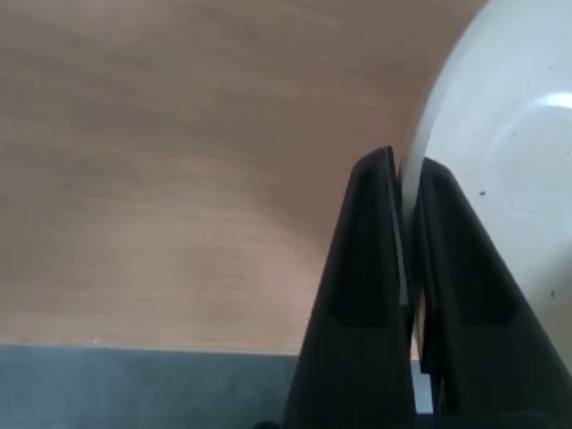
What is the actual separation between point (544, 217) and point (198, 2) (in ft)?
0.498

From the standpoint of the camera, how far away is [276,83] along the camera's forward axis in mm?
198

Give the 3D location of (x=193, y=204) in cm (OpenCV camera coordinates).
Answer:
(-3.0, -0.3, 18.3)

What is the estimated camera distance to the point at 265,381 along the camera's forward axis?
0.962m

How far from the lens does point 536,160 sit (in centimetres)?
17.5

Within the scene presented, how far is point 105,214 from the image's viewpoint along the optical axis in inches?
6.96

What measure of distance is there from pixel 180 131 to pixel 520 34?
0.117m

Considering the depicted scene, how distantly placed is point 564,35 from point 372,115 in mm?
77

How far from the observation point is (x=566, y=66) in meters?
0.161

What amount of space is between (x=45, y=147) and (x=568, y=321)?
18.8cm

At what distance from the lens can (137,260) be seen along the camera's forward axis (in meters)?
0.176

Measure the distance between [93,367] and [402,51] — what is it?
84.3 centimetres

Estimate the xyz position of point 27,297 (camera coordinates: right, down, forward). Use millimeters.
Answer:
(-76, 25, 168)

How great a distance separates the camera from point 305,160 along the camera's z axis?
0.195m

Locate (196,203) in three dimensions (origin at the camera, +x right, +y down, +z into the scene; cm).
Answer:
(-2.9, -0.4, 18.4)

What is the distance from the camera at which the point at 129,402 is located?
3.001ft

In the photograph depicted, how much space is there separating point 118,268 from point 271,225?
51 millimetres

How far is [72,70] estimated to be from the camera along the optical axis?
183mm
